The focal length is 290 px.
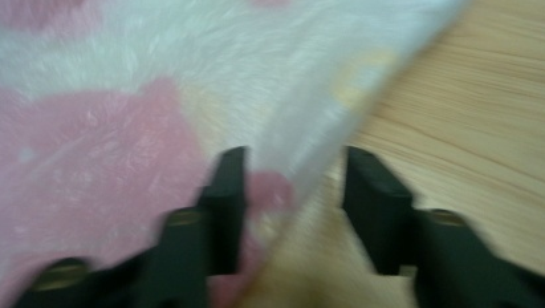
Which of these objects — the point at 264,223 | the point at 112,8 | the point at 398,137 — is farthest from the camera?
the point at 112,8

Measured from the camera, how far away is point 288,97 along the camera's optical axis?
12.8 centimetres

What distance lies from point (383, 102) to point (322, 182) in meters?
0.06

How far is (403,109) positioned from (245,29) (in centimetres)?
8.9

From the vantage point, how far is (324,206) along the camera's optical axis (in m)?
0.11

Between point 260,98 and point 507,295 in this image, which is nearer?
point 507,295

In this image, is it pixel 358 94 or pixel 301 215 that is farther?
pixel 358 94

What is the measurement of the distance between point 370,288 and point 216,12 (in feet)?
0.50

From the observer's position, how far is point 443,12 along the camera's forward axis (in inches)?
5.95

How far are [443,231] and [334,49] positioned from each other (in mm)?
108

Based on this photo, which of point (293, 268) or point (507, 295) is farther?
point (293, 268)

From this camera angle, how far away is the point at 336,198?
0.11 metres

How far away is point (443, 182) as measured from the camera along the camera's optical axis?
123 mm

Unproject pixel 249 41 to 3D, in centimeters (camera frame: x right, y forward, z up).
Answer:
(-1.2, 15.0, 5.9)

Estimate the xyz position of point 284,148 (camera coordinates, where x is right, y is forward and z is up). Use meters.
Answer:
(0.005, 0.115, 0.002)

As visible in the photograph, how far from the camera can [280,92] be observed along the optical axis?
132 millimetres

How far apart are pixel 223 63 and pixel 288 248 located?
0.10 m

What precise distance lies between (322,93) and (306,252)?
6.8 cm

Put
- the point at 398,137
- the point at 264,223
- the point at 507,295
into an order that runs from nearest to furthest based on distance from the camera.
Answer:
the point at 507,295 < the point at 264,223 < the point at 398,137

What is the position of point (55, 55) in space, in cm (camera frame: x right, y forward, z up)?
(-12.1, 15.8, 5.5)

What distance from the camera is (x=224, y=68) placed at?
0.14m

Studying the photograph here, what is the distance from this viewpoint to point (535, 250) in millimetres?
114

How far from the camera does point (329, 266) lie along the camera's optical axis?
0.381ft
